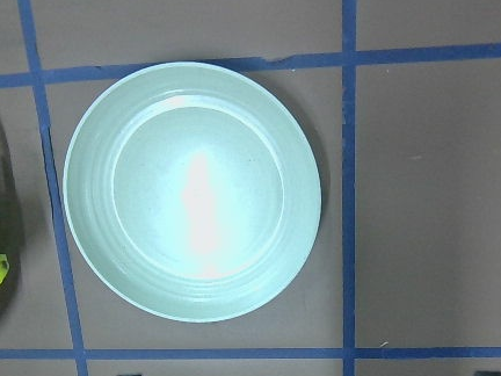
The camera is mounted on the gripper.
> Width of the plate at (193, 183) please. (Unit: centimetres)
Approximately 19.5 centimetres.
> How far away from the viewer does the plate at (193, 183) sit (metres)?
Approximately 0.425 metres.
